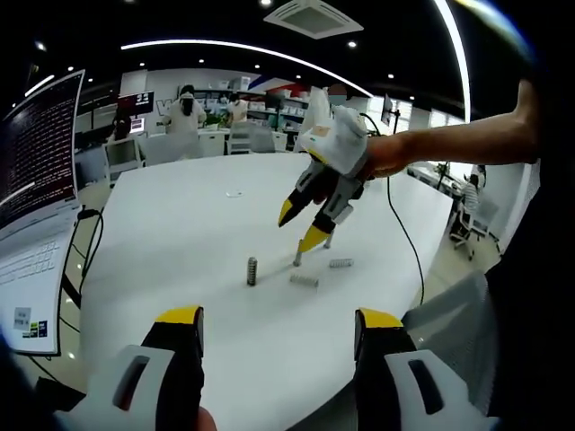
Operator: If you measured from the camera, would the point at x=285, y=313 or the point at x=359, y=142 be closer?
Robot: The point at x=359, y=142
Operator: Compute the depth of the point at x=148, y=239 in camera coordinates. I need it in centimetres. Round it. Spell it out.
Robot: Thirty-seven centimetres
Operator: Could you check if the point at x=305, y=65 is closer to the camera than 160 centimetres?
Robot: No
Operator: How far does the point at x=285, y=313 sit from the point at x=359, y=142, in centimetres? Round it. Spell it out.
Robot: Twenty-six centimetres
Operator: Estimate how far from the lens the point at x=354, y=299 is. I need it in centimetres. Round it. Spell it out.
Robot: Thirty-one centimetres
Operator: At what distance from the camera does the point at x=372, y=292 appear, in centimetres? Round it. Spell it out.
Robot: Thirty-three centimetres
